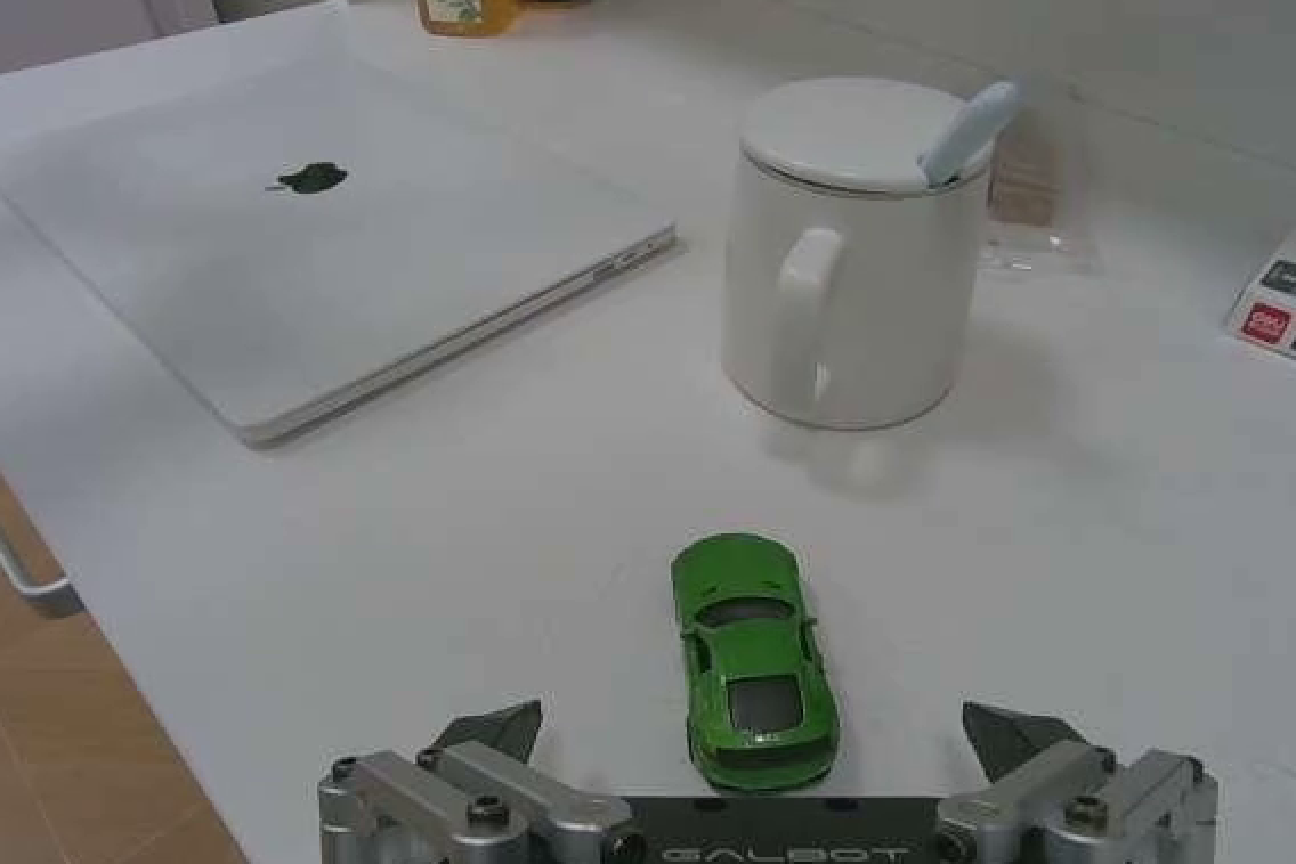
<question>open gripper how much for the white mug at (852,256) (meters)?</question>
<answer>0.085</answer>
<question>checking depth order, the green toy car at (754,687) or the white mug at (852,256) nearer the camera?</question>
<answer>green toy car</answer>
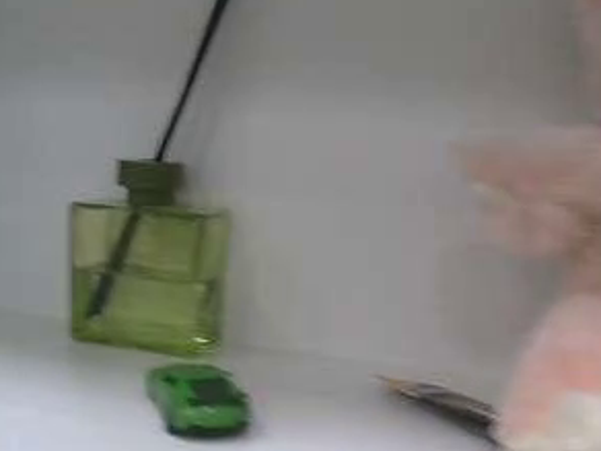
<question>open gripper how much for the tiny green toy car at (196,398) (meters)?</question>
<answer>0.046</answer>
<question>checking depth order, the green diffuser bottle at (149,274) or the tiny green toy car at (196,398) nearer the camera?</question>
<answer>tiny green toy car</answer>
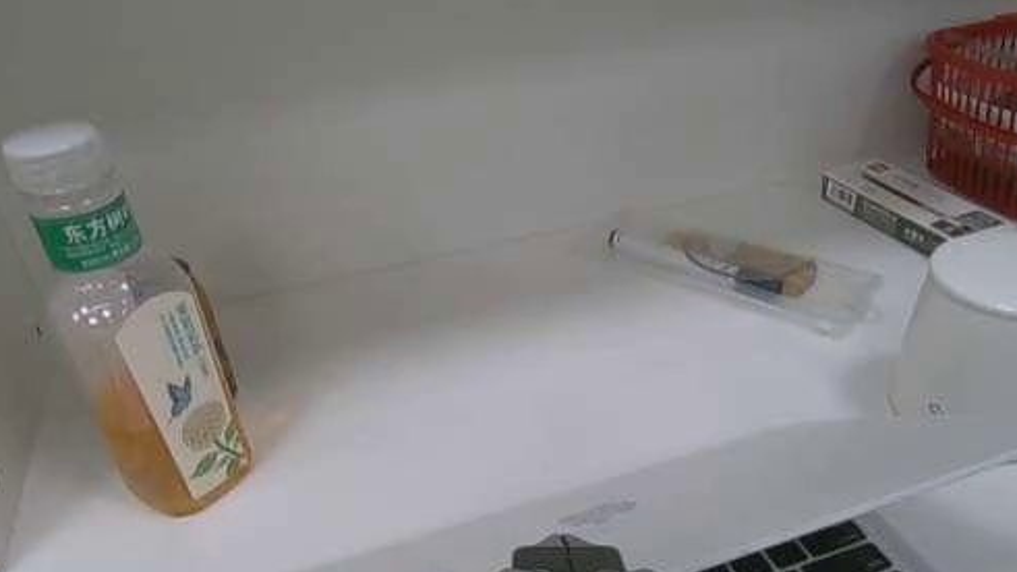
<question>open gripper how much for the tea bottle at (129,351) (meters)?</question>
<answer>0.066</answer>
